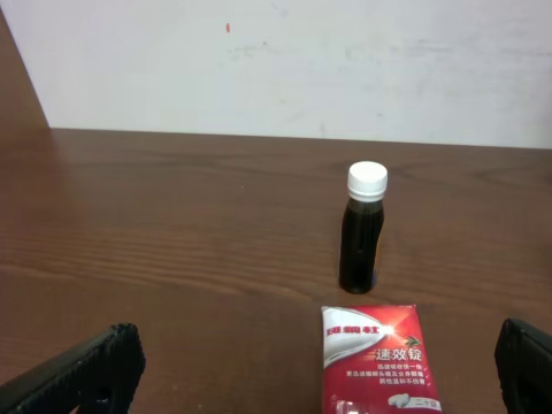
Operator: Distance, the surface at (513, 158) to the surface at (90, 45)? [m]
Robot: Around 0.677 m
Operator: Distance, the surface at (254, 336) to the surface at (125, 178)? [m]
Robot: Around 0.333 m
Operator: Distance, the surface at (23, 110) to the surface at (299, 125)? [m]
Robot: Around 0.463 m
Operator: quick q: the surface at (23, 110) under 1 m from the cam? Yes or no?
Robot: Yes
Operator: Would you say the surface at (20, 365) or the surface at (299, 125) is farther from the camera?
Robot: The surface at (299, 125)
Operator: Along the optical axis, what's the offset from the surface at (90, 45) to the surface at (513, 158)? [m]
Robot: Around -0.088 m
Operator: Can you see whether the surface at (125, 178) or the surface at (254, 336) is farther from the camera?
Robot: The surface at (125, 178)
